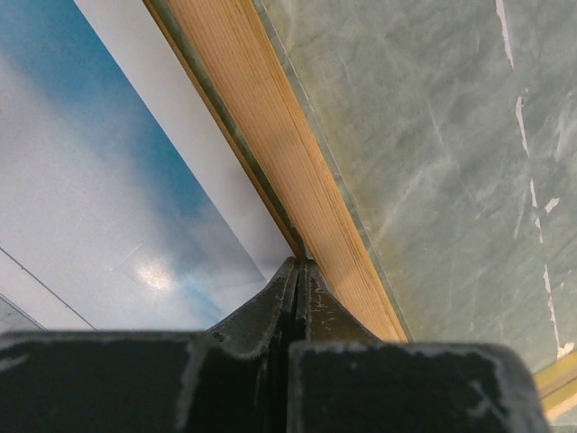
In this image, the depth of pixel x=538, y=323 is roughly 21.9 cm.
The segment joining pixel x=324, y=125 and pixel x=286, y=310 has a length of 6.9 cm.
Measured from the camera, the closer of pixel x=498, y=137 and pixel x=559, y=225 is pixel x=498, y=137.
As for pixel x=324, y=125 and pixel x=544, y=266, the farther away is pixel x=544, y=266.
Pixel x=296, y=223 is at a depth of 13.3 cm.
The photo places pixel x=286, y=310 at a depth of 9.2 cm.
